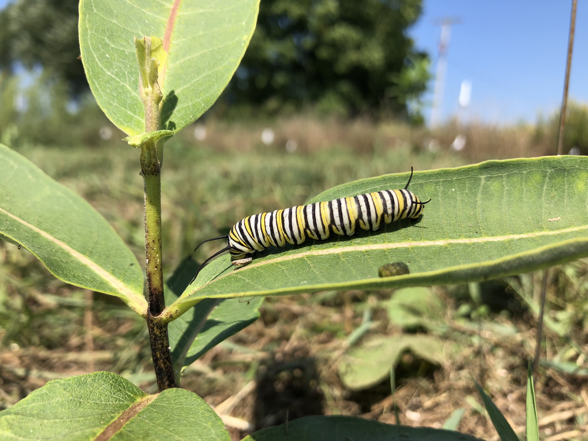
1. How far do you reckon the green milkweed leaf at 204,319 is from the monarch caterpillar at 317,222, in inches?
1.6
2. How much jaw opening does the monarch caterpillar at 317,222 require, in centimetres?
0.8
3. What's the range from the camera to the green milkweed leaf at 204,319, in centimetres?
12.7
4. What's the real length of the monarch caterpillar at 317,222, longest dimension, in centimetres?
5.5
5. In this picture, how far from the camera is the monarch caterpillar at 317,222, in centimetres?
11.4
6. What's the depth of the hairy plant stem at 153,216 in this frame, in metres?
0.097
